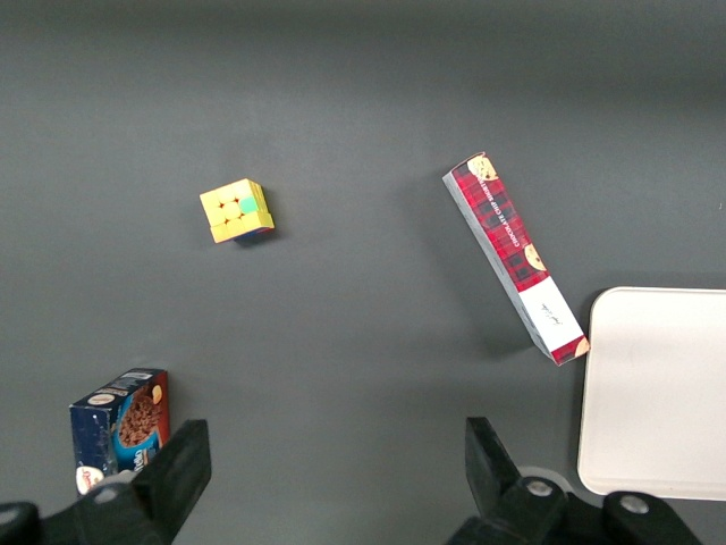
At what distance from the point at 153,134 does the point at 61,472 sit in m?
0.46

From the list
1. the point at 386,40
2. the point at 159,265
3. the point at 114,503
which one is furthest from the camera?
the point at 159,265

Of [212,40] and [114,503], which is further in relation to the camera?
[212,40]

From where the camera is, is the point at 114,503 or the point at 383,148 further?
the point at 383,148

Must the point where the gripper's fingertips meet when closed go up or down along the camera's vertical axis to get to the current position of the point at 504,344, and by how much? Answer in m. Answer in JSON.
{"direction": "down", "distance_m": 0.030}

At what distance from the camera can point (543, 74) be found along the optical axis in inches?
20.13

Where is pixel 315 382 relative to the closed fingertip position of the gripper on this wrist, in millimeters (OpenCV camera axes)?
(-52, 79, 396)

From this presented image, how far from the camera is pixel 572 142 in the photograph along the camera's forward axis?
1.699ft

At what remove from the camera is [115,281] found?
55.4 centimetres

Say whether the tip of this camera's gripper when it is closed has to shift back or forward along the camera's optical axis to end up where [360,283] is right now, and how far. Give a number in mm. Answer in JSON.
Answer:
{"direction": "forward", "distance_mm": 381}

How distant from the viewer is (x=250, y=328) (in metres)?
0.56

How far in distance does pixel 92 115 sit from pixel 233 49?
0.19m

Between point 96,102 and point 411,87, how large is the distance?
382mm

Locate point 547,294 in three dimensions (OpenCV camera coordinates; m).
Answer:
(0.186, 0.016, 0.452)

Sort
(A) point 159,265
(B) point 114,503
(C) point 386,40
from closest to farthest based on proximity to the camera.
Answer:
1. (B) point 114,503
2. (C) point 386,40
3. (A) point 159,265

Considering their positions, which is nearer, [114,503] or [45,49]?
[114,503]

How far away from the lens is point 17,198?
0.55 meters

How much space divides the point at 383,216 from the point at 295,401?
0.852ft

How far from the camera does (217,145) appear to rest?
1.747 ft

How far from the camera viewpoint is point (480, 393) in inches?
21.80

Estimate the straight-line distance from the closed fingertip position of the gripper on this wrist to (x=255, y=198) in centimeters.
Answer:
37.6

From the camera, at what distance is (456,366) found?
551 mm

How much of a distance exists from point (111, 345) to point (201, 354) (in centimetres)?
11.8

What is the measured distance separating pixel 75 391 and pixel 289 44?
0.52 meters

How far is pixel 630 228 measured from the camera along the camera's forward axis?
0.53m

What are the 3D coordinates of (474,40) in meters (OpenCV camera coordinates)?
(0.126, -0.278, 0.510)

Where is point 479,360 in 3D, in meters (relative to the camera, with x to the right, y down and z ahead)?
(0.141, 0.102, 0.550)
